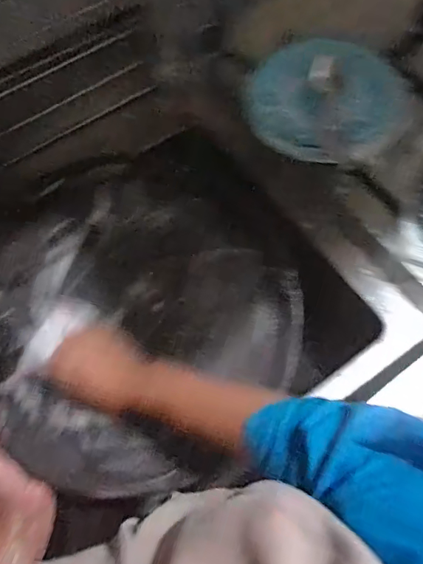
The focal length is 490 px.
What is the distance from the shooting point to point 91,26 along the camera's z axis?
612mm

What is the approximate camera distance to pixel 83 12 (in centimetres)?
59.3

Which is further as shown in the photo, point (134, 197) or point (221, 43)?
point (221, 43)

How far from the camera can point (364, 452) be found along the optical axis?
33.2 cm

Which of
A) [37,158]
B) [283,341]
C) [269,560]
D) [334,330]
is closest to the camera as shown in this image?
[269,560]

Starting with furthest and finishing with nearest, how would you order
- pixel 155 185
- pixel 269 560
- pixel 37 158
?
pixel 37 158, pixel 155 185, pixel 269 560

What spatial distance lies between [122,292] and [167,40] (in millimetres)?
380

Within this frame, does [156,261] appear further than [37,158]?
No

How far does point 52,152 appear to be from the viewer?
695 millimetres

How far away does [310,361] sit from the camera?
61.8 cm

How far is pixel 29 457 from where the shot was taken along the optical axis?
1.560ft

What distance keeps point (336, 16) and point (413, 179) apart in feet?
1.139

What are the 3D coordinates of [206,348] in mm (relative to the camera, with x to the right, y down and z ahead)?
(-5, 71, 520)

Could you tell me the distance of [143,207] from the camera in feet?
1.793

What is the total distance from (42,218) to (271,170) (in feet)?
0.961

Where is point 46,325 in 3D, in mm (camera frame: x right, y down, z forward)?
(-158, 42, 471)

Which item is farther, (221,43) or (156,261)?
(221,43)

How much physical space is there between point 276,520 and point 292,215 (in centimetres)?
42.7

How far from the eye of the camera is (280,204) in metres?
0.632

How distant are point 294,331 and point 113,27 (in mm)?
455

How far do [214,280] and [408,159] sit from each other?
0.952ft

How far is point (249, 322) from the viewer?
0.518 metres

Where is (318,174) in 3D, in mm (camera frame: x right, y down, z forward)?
(139, -139, 631)
